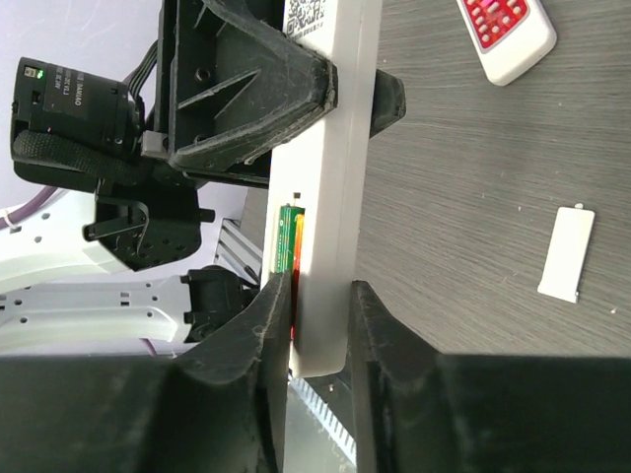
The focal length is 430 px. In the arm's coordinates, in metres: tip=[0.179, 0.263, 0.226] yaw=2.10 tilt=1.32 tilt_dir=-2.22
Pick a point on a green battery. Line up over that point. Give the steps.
Green battery: at (286, 241)
Spot straight below the gripper: (607, 306)
Gap right in the picture ≈ -0.002 m
Gap up in the picture ≈ 0.014 m
Picture right, in the arm's axes = (cos(yaw), sin(yaw)) = (cos(2.10), sin(2.10)) = (-0.505, 0.863)
Picture up, in the arm's axes = (-sin(yaw), cos(yaw)) = (-0.863, -0.505)
Move = gap right × picture right + gap up × picture up = -0.002 × (-0.505, 0.863) + 0.014 × (-0.863, -0.505) = (-0.011, -0.009) m
New position = tip + move = (0.179, 0.263) + (-0.011, -0.009) = (0.168, 0.254) m
Length of the move = √((-0.011)² + (-0.009)²) = 0.014 m
Lined up before moving (within 0.02 m)? 0.014 < 0.02, so yes
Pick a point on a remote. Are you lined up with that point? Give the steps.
Remote: at (510, 27)
Spot straight below the gripper: (607, 306)
Gap right in the picture ≈ -0.030 m
Gap up in the picture ≈ 0.211 m
Picture right, in the arm's axes = (cos(yaw), sin(yaw)) = (cos(2.10), sin(2.10)) = (-0.505, 0.863)
Picture up, in the arm's axes = (-sin(yaw), cos(yaw)) = (-0.863, -0.505)
Move = gap right × picture right + gap up × picture up = -0.030 × (-0.505, 0.863) + 0.211 × (-0.863, -0.505) = (-0.167, -0.132) m
New position = tip + move = (0.179, 0.263) + (-0.167, -0.132) = (0.012, 0.131) m
Length of the move = √((-0.167)² + (-0.132)²) = 0.213 m
Lined up (within 0.02 m)? 0.213 ≥ 0.02, so no
